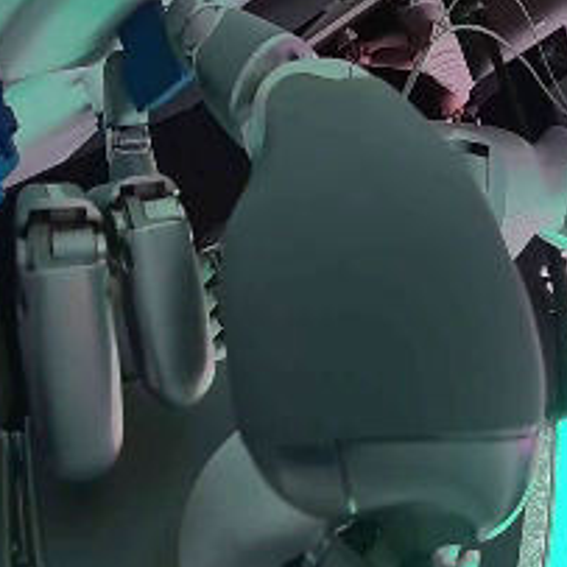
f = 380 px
1. From the camera, how far is the spot at pixel (x=51, y=4) in millimeters?
about 70mm
2. depth from camera for the spot at pixel (x=37, y=32)
Answer in millimeters.
about 75mm
3. Let me know the depth of the spot at pixel (x=60, y=1). Answer in millimeters.
about 71mm
4. Give me the range from the camera to the spot at pixel (x=1, y=48). Answer in millimeters.
about 77mm
5. depth from camera for the spot at pixel (x=101, y=6)
Answer in millimeters.
about 88mm
